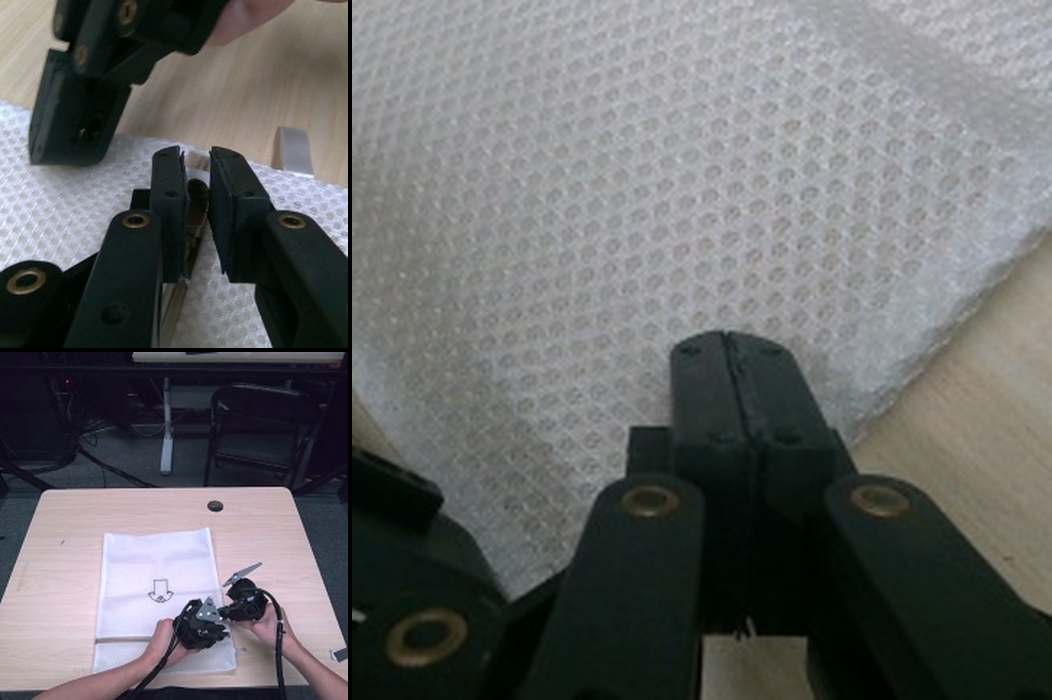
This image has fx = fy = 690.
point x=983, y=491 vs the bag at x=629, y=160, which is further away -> The bag at x=629, y=160
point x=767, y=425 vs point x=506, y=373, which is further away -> Point x=506, y=373
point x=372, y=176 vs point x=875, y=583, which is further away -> Point x=372, y=176
